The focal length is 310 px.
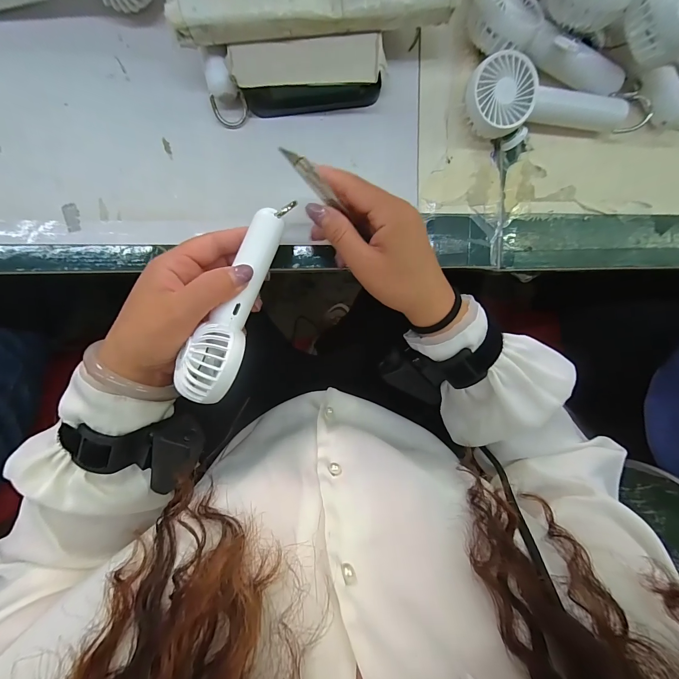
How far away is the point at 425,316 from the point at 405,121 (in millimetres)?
190

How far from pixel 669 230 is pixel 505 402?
0.839ft

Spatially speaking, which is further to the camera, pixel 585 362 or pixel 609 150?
pixel 585 362

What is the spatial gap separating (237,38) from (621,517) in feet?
1.493

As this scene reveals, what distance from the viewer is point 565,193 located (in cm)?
30.0

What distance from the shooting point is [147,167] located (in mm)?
275

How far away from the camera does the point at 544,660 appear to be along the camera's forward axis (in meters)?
0.141

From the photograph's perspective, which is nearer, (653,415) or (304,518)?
(304,518)

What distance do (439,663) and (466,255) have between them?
288 millimetres

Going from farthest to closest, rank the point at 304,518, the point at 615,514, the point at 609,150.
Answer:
1. the point at 609,150
2. the point at 615,514
3. the point at 304,518

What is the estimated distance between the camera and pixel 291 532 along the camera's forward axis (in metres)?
0.188

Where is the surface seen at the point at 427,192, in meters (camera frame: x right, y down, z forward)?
(0.082, -0.137, 0.293)

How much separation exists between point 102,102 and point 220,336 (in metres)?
0.241

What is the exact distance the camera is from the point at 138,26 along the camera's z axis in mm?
262

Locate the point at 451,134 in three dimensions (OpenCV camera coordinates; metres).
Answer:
(0.103, -0.188, 0.287)

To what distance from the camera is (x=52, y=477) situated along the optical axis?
0.224 m

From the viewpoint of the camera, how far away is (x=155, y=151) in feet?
0.901

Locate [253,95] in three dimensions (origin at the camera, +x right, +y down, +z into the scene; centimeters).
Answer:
(-7.3, -20.7, 26.6)

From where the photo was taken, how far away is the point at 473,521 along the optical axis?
189 millimetres

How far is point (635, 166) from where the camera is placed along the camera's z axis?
0.997 ft

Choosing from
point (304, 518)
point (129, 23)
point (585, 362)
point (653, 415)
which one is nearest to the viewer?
point (304, 518)

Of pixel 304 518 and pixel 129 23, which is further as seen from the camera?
pixel 129 23

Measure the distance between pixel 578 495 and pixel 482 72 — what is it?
0.342m
